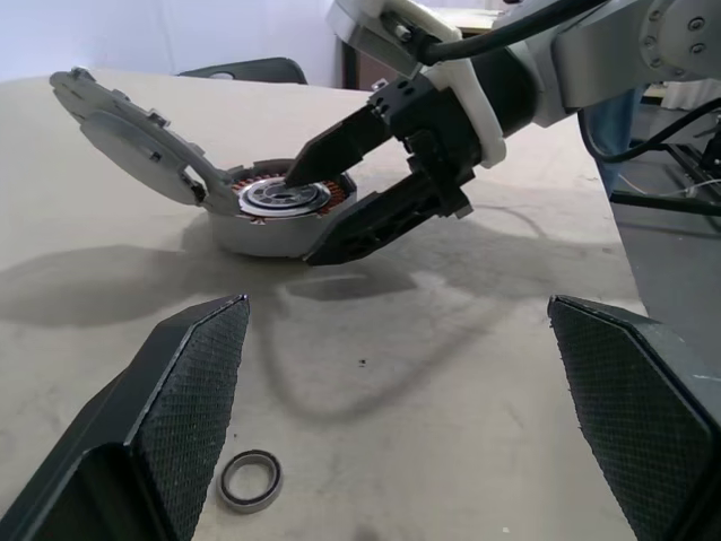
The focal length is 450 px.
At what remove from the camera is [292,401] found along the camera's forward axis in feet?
0.583

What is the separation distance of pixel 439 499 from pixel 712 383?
0.105m

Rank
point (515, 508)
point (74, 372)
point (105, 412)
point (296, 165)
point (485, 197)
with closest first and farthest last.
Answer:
point (105, 412) → point (515, 508) → point (74, 372) → point (296, 165) → point (485, 197)

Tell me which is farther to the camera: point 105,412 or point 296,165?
point 296,165

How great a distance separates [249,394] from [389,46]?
0.156 metres

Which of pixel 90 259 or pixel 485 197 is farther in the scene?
pixel 485 197

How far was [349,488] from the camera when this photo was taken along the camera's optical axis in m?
0.148

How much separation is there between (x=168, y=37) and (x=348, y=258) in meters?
0.876

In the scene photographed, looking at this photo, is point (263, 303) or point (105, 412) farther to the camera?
point (263, 303)

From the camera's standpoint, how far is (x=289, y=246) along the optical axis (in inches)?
10.04

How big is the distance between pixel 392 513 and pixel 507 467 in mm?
45

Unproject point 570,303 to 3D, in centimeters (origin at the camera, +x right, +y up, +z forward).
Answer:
(4.6, -0.7, 9.6)

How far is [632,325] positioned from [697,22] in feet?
0.637

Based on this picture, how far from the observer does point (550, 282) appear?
251 mm

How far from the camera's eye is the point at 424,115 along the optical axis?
215 mm

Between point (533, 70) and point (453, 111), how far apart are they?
2.01 inches

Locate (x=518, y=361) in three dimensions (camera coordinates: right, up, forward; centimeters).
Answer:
(7.1, -4.1, 19.8)

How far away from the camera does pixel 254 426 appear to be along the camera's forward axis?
168 millimetres

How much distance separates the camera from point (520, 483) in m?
0.149

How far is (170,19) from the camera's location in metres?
0.871

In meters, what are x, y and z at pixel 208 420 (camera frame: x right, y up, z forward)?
(-0.027, -0.027, 0.079)

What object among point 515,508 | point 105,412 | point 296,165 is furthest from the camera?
point 296,165

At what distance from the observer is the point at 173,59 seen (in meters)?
0.900
